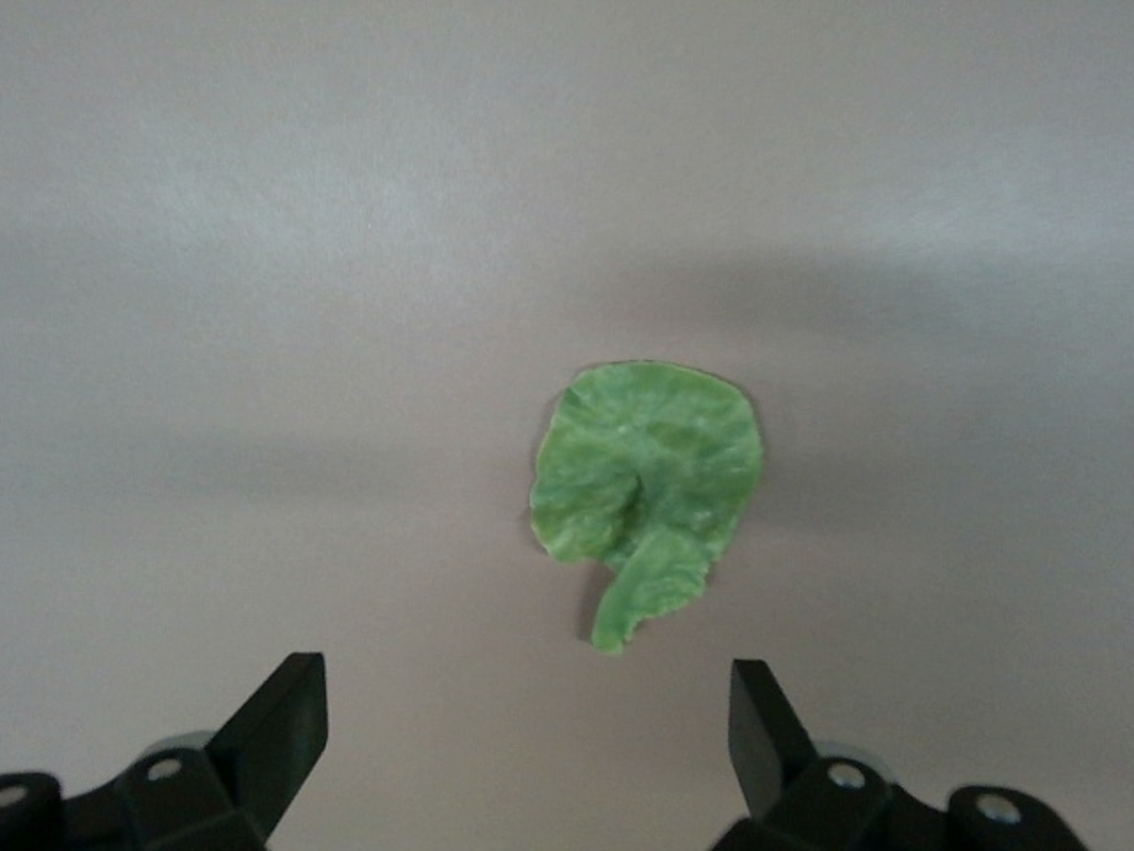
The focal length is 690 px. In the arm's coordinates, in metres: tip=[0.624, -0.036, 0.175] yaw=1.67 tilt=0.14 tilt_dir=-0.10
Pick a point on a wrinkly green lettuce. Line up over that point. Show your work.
Wrinkly green lettuce: at (651, 452)
Going straight down, the gripper lands at: (561, 480)
Error right in the picture ≈ 0.043 m
Error up in the picture ≈ 0.014 m
Picture right, in the arm's axes = (cos(yaw), sin(yaw)) = (cos(1.67), sin(1.67)) = (-0.099, 0.995)
Picture up, in the arm's axes = (-sin(yaw), cos(yaw)) = (-0.995, -0.099)
Move = error right × picture right + error up × picture up = 0.043 × (-0.099, 0.995) + 0.014 × (-0.995, -0.099) = (-0.018, 0.041) m
New position = tip + move = (0.624, -0.036) + (-0.018, 0.041) = (0.606, 0.005) m
Distance to move = √((-0.018)² + 0.041²) = 0.045 m
Lined up to begin with (within 0.02 m)? 0.045 ≥ 0.02, so no
